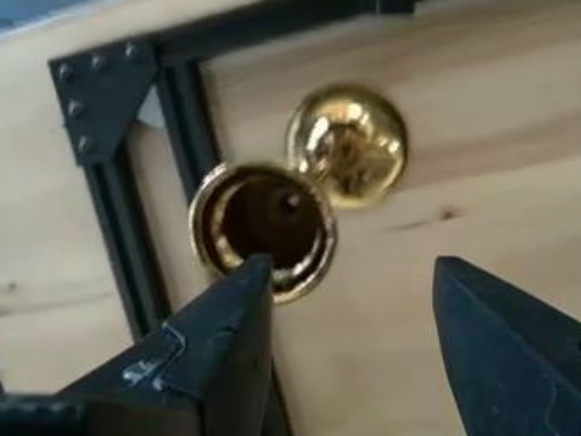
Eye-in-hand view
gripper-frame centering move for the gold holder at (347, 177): Right by 1.3 centimeters / down by 4.3 centimeters.
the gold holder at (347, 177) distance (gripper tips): 20.5 centimeters.
